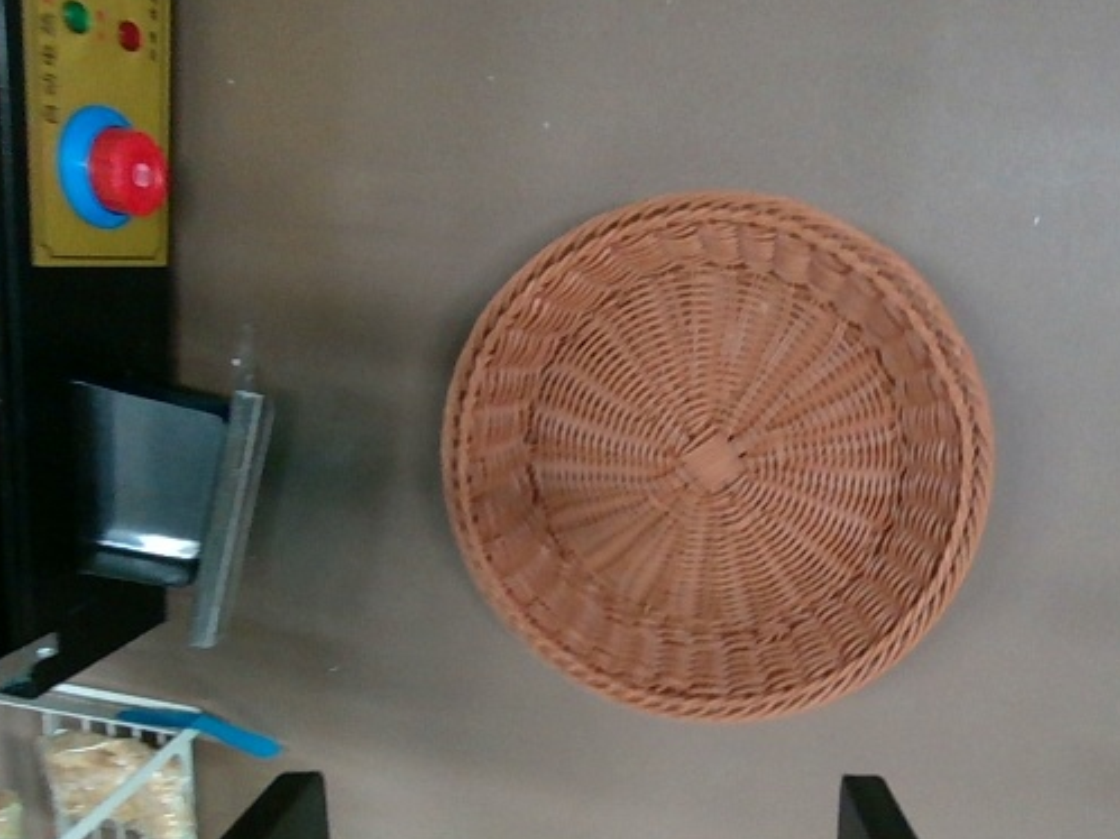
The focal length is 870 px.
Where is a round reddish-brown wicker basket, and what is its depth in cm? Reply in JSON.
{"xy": [721, 431], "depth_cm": 49.8}
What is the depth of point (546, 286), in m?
0.454
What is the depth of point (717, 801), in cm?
59.1
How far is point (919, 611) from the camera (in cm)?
47.4
